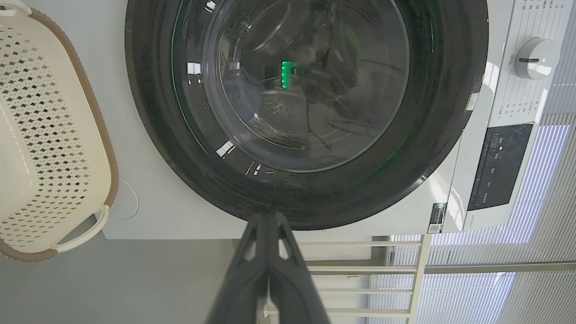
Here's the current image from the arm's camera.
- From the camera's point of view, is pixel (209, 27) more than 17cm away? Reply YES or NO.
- YES
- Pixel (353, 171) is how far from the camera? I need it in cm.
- 43.0cm
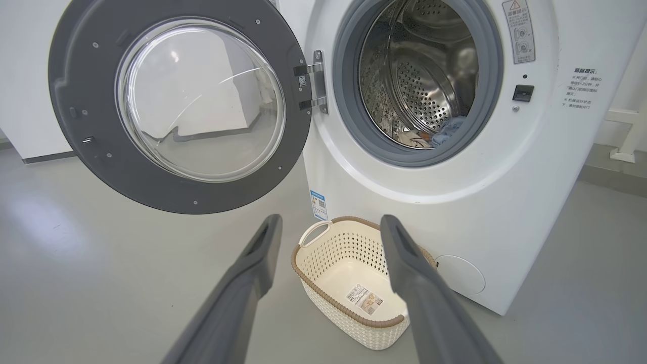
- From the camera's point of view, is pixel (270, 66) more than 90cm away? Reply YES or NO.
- NO
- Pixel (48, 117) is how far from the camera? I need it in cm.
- 157.0cm
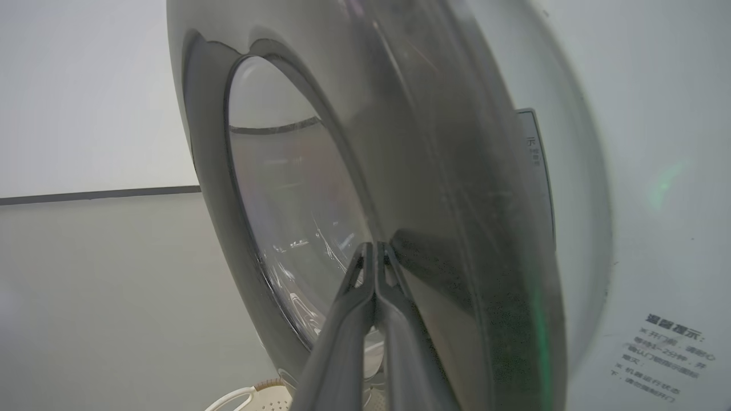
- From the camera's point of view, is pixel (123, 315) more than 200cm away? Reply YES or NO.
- NO
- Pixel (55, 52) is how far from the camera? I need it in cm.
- 105.5cm
